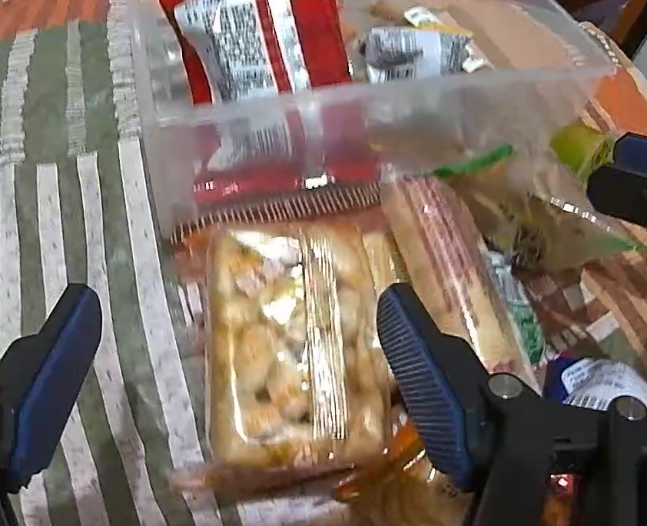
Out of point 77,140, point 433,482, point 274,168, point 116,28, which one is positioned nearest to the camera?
point 433,482

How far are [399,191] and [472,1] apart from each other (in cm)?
25.2

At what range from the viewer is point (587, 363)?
18.0cm

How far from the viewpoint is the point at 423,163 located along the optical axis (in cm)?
23.7

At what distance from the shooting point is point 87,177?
0.213 m

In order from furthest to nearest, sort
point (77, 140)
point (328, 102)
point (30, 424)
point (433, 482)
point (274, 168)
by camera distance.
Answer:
1. point (77, 140)
2. point (274, 168)
3. point (328, 102)
4. point (433, 482)
5. point (30, 424)

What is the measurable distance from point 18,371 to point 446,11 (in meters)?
0.373

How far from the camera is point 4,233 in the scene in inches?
7.58

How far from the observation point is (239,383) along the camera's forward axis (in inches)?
5.06

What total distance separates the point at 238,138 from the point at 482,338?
110mm

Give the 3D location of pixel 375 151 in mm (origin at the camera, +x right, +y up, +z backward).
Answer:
(24, 50, -211)

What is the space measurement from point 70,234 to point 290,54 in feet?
0.443

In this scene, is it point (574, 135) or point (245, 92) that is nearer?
point (245, 92)

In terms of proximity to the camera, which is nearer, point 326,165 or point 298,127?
point 298,127

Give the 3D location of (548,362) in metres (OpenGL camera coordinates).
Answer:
(0.103, -0.049, -0.197)

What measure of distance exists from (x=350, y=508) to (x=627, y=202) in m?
0.144

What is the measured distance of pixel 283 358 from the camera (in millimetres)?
134

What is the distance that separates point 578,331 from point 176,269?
192mm

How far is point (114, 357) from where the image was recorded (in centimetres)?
17.6

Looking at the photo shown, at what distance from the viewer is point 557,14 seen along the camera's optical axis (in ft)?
0.787

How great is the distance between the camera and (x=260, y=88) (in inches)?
7.79

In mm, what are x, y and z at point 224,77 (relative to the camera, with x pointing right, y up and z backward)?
(-43, 82, -194)
